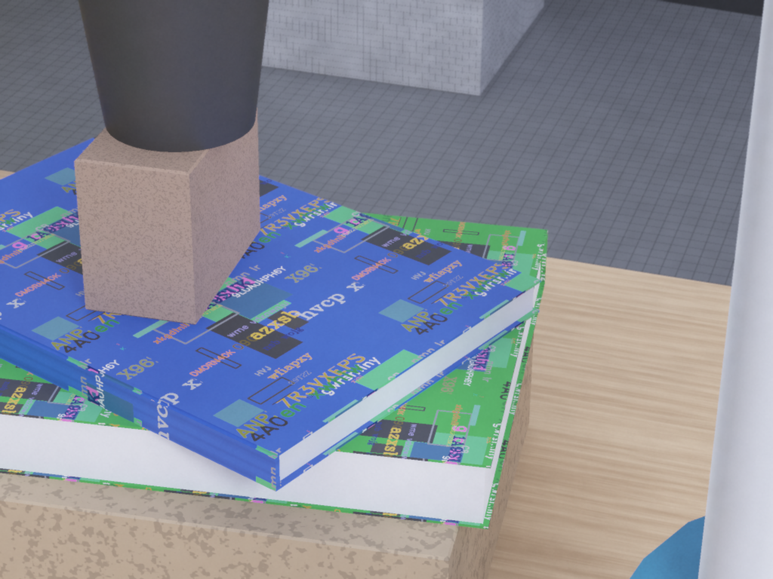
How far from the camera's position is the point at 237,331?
2.218 ft

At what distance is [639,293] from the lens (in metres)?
0.943

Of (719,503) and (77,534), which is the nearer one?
(719,503)

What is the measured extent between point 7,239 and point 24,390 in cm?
8.8

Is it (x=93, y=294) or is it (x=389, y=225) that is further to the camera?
(x=389, y=225)

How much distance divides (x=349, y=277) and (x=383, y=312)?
29mm

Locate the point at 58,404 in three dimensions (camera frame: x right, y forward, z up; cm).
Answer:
(-11.1, 66.0, -3.9)

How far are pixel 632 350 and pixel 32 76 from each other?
2701 mm

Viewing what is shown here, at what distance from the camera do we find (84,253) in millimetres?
676

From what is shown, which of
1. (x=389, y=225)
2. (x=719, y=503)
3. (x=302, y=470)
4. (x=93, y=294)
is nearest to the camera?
(x=719, y=503)

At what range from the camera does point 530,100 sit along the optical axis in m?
3.387

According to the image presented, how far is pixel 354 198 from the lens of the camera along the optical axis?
120.01 inches

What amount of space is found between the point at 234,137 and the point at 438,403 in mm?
116

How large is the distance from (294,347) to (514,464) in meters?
0.165

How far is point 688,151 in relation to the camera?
321.2cm

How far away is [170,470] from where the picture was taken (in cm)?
65.6

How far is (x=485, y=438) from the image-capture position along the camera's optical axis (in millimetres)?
644

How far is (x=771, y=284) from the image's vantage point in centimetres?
42.9

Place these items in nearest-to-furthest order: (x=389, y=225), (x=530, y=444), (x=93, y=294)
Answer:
(x=93, y=294) < (x=389, y=225) < (x=530, y=444)

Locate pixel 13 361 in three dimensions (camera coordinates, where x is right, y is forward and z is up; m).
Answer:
(-0.131, 0.681, -0.025)

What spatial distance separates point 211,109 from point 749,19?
10.492 ft

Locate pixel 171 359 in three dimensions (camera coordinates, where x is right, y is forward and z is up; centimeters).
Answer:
(-7.3, 65.9, -2.4)
